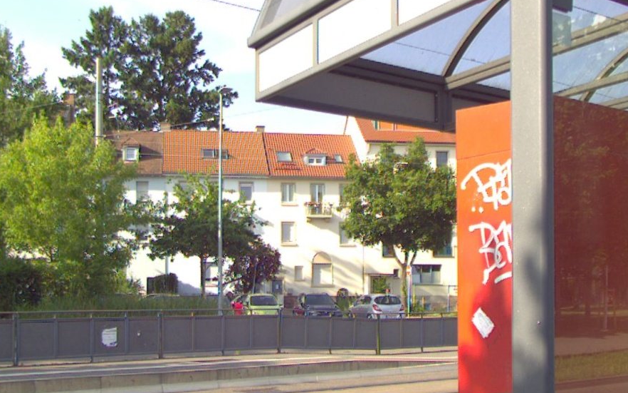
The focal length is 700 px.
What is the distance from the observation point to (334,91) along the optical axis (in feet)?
13.6

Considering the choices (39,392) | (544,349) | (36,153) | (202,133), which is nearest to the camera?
(544,349)

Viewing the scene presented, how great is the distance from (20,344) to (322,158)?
4503cm

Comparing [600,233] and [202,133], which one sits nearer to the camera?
[600,233]

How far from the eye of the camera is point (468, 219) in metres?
2.86

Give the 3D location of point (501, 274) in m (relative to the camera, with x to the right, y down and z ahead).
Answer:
(0.64, 0.26, 2.46)

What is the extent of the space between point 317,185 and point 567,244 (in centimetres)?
5304

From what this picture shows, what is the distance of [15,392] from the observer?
31.2 feet

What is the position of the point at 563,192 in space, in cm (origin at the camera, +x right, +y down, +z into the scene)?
(91, -1, 267)

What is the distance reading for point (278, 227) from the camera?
54.2m

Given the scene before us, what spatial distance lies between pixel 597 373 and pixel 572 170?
743 millimetres

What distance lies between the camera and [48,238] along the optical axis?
78.2ft

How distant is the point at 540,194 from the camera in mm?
2549

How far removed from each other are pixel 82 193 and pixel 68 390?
610 inches

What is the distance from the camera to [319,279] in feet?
178

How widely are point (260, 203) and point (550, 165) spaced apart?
170 ft

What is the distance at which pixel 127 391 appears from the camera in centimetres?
1033

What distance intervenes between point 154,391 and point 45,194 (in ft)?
55.3

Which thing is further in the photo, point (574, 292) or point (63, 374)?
point (63, 374)

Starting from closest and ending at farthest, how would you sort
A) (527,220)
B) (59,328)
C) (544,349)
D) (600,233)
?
(527,220) → (544,349) → (600,233) → (59,328)

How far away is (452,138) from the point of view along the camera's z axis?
2.94 meters

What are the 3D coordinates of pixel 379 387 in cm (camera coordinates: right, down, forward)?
(104, 296, 1119)
